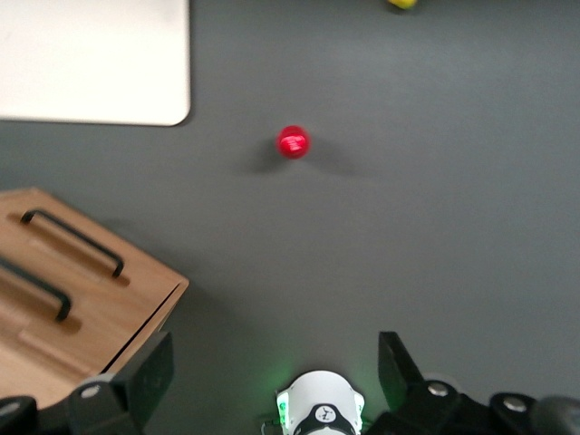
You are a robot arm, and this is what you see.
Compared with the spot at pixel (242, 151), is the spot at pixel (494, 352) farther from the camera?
Yes.

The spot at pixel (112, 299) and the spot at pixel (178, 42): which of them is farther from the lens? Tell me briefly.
I think the spot at pixel (178, 42).

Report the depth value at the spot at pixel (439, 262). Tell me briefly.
0.708 m.

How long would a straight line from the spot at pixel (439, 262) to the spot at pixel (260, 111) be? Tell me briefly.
Estimated: 0.461 m.

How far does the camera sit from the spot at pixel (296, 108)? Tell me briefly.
About 0.636 m from the camera.

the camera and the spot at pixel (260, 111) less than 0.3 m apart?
No.

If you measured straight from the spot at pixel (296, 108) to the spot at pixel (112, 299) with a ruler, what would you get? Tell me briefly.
Around 0.440 m, point to point.

